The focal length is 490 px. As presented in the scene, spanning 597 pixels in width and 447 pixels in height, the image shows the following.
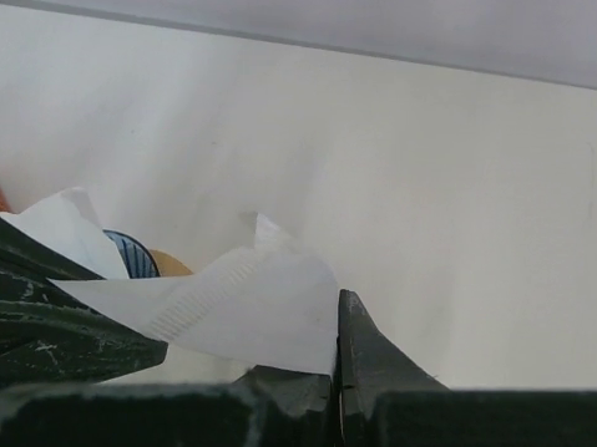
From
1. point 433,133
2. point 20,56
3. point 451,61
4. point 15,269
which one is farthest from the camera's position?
point 20,56

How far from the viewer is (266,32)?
686mm

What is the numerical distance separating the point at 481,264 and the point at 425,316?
81 mm

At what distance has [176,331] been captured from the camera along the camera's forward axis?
0.366 ft

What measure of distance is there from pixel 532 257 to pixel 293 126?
0.308 metres

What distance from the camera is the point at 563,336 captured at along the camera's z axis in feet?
1.422

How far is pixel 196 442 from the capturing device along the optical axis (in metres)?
0.033

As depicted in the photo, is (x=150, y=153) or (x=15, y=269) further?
(x=150, y=153)

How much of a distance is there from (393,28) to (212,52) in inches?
9.47

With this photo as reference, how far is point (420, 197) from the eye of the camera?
0.525 m

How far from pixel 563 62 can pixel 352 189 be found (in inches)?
12.16

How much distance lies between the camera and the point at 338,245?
19.96 inches

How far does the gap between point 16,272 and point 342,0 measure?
0.590 metres

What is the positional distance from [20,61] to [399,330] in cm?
62.1

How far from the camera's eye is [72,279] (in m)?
0.108

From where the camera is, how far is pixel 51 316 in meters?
0.099

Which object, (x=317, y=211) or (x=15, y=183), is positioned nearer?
(x=317, y=211)

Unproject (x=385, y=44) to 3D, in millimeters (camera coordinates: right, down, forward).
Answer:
(112, -234, 636)

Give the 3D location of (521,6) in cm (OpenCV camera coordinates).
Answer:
(24.9, -24.4, 53.5)

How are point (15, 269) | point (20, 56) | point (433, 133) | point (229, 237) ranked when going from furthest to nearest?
point (20, 56)
point (433, 133)
point (229, 237)
point (15, 269)

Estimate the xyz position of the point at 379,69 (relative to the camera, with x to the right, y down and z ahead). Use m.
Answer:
(0.102, -0.198, 0.625)

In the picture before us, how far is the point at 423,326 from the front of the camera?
0.453 metres

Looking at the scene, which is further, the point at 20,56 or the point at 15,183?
the point at 20,56
